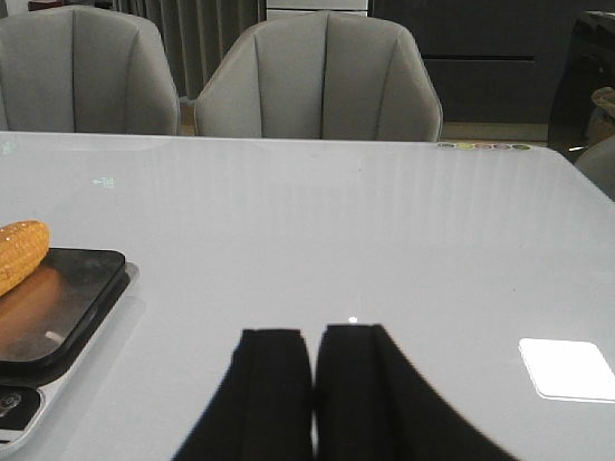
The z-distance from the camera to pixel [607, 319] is 452 millimetres.
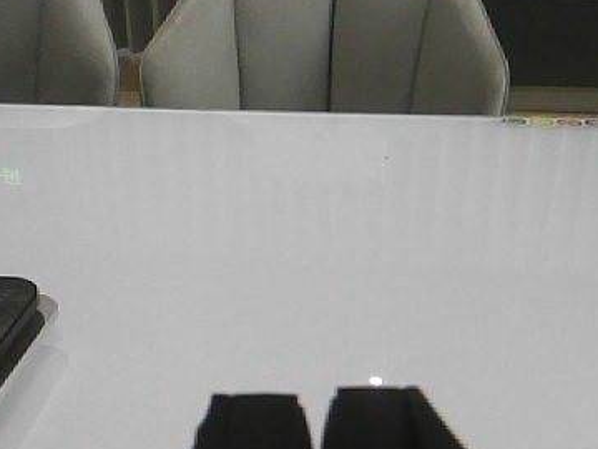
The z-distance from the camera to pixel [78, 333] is 481 millimetres.
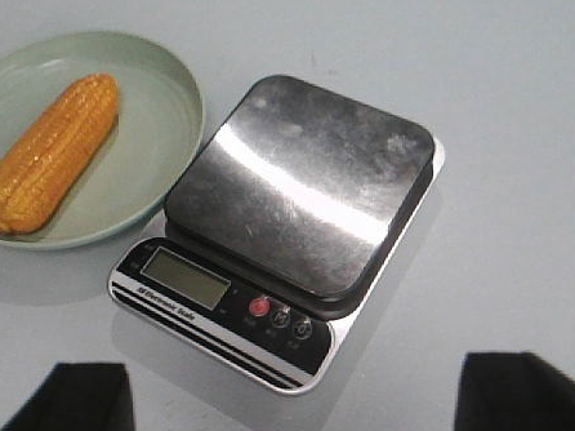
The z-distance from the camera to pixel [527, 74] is 498 millimetres.
